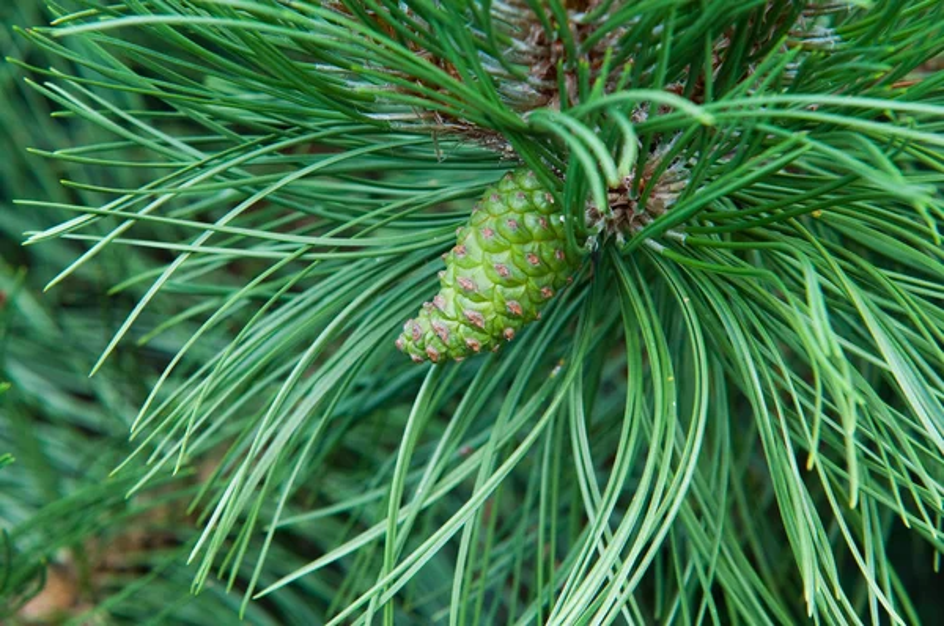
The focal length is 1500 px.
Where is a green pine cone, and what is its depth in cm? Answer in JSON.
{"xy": [494, 274], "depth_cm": 39.1}
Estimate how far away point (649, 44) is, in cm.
35.7
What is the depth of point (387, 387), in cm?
50.5
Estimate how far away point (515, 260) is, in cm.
39.1
